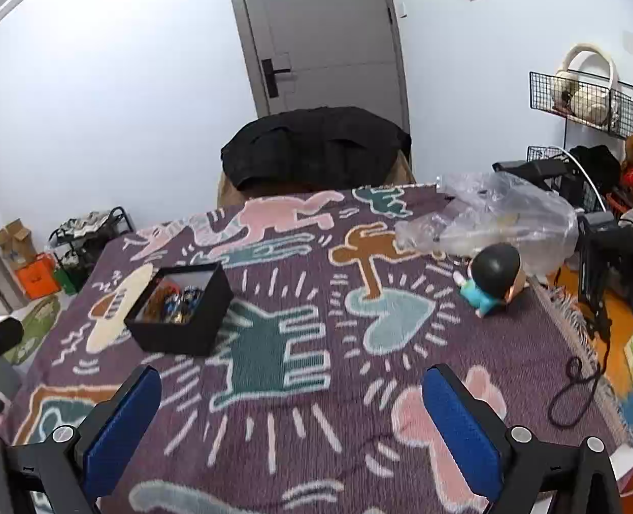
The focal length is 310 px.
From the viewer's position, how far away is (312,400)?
0.903 feet

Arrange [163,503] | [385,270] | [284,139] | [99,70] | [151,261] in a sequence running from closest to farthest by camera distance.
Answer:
1. [163,503]
2. [385,270]
3. [151,261]
4. [284,139]
5. [99,70]

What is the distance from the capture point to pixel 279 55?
4.778 feet

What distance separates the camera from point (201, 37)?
1331mm

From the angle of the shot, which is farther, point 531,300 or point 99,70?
point 99,70

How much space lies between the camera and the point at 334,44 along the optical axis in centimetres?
145.4

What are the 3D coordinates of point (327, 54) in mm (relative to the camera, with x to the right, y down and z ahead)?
(82, -1132, 1484)

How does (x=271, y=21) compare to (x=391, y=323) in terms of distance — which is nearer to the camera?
(x=391, y=323)

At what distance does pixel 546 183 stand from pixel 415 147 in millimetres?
1456

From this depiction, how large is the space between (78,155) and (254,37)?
52.29 inches

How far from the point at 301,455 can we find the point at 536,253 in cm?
35.0

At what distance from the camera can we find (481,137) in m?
1.030

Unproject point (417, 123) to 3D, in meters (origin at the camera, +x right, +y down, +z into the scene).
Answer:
(0.587, -0.771, 1.627)

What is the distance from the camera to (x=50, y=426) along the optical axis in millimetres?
246

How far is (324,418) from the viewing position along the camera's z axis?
260 millimetres

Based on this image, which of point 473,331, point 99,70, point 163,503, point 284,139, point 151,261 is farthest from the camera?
point 99,70

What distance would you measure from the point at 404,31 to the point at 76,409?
6.454ft

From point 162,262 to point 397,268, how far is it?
1.387 feet

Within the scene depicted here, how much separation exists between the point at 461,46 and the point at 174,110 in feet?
4.960

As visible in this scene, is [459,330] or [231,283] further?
[231,283]

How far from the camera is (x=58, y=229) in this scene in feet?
5.254

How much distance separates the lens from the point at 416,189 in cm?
61.9

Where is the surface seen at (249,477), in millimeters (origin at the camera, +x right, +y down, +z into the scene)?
(-54, 189, 216)
